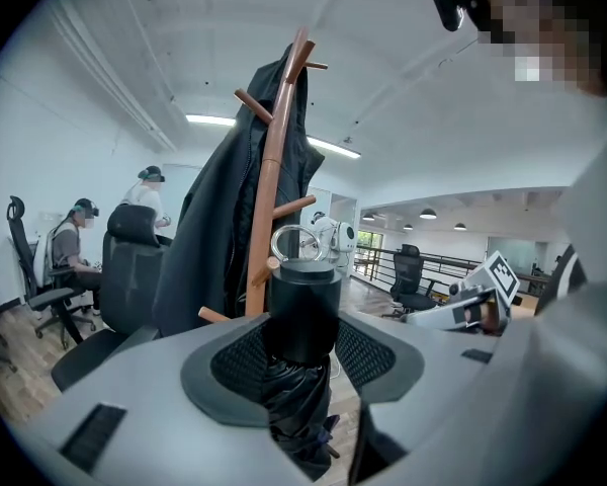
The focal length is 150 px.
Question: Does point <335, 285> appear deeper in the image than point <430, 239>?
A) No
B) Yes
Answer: A) No

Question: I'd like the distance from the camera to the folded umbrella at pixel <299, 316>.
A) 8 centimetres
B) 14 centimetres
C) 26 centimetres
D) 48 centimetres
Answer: A) 8 centimetres

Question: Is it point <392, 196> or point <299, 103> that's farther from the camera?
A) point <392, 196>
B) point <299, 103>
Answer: A) point <392, 196>

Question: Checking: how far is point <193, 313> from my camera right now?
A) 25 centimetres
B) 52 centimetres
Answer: A) 25 centimetres

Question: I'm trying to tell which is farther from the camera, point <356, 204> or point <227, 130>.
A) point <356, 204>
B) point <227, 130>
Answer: A) point <356, 204>

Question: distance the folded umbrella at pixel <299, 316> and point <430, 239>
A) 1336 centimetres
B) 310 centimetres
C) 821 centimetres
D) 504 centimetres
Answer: D) 504 centimetres

